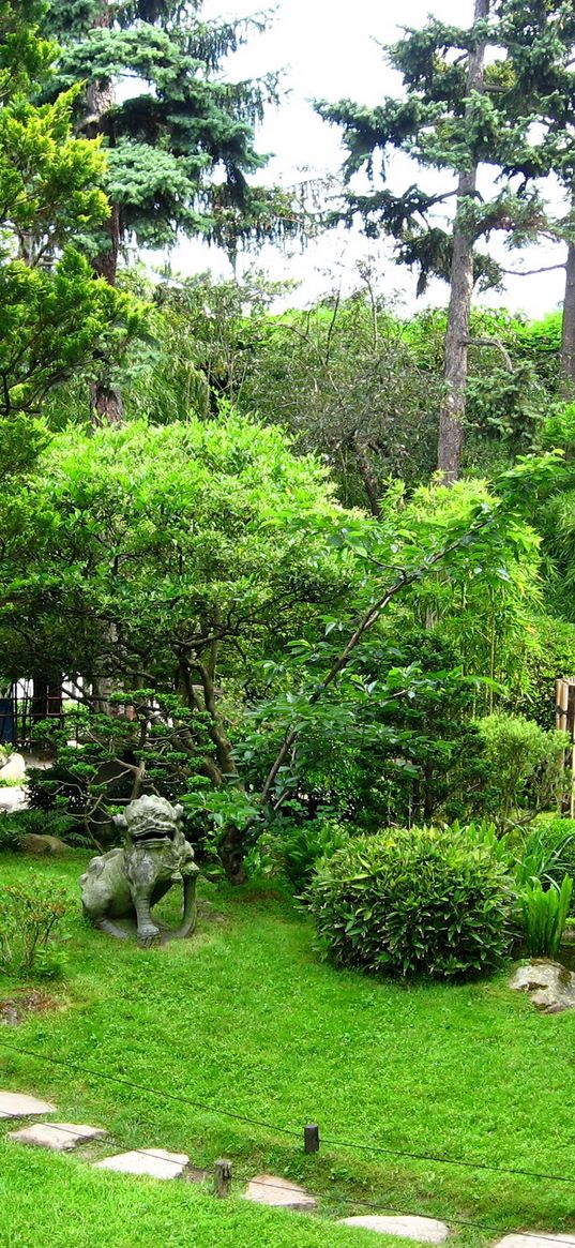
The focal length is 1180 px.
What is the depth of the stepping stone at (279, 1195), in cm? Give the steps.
Edges: (246, 1186), (316, 1201)
True size ≈ 29.0 cm
Size in the image = √((316 − 246)² + (1201 − 1186)²) = 72 px
Depth = focal length × true size ÷ size in the image = 1180 × 29.0 ÷ 72 = 475.3 cm
